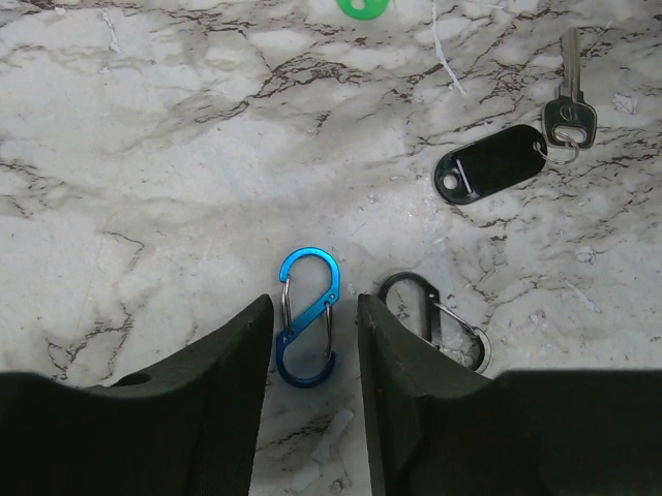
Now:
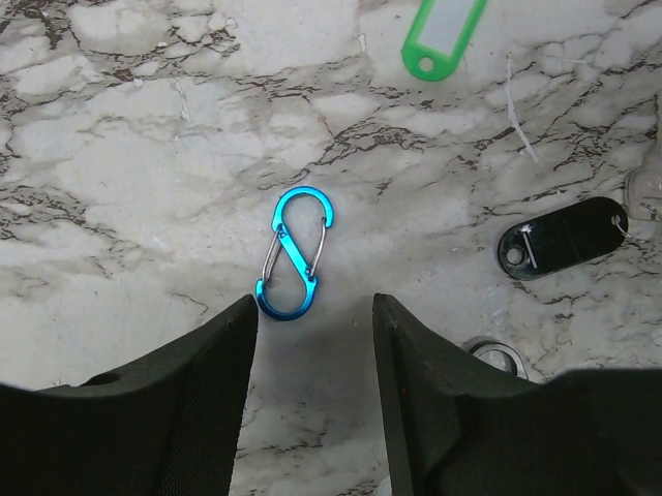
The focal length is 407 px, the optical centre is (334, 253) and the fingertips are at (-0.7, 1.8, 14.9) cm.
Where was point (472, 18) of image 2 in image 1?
out of view
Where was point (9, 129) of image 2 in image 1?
out of view
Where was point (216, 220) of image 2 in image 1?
[151, 154]
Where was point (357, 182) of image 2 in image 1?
[296, 114]
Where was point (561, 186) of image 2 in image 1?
[487, 118]
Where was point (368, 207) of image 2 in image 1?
[309, 138]
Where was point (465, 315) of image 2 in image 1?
[408, 241]
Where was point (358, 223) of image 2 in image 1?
[299, 154]
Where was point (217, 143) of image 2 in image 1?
[150, 75]
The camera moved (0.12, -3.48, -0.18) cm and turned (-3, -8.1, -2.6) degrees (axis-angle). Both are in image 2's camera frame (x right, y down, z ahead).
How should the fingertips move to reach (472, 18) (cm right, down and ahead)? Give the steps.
Same point in image 1: out of view, so can't triangulate
Estimated depth ~ 15.5 cm
Right of the camera ~ 5.3 cm
Down from the camera ~ -9.1 cm
From the fingertips = (right, down, depth) - fingertips = (5.3, -9.1, 15.5) - (-0.7, 1.8, 14.9) = (6.0, -10.9, 0.6) cm
Would the fingertips close on that exact spot? no
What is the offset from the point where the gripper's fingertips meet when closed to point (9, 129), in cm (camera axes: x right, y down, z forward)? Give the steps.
Same point in image 1: out of view, so can't triangulate
Estimated depth ~ 16.2 cm
Right of the camera ~ -13.1 cm
Down from the camera ~ -5.0 cm
From the fingertips = (right, down, depth) - fingertips = (-13.1, -5.0, 16.2) - (-0.7, 1.8, 14.9) = (-12.4, -6.8, 1.3) cm
Would the fingertips close on that exact spot? no
